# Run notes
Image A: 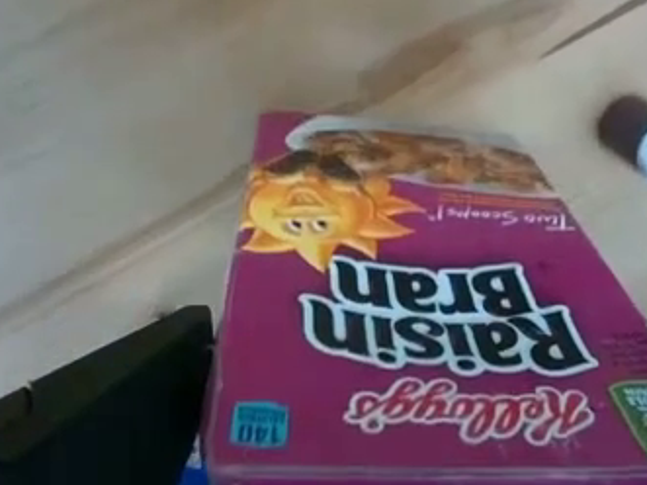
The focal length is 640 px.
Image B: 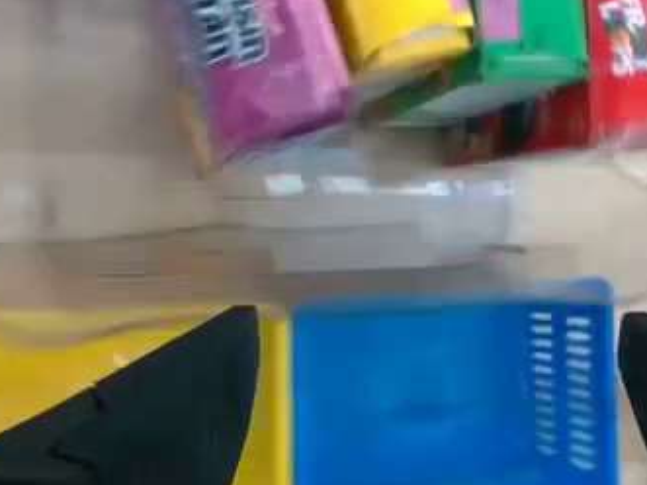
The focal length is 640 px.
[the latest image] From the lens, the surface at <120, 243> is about 28.7 centimeters away.
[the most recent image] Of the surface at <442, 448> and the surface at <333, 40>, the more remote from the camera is the surface at <442, 448>.
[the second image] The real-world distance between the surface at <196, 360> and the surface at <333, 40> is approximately 11.9 centimeters.
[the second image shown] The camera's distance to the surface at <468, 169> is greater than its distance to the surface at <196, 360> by 24.1 centimeters.
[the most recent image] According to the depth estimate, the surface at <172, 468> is 7.7 centimeters from the camera.
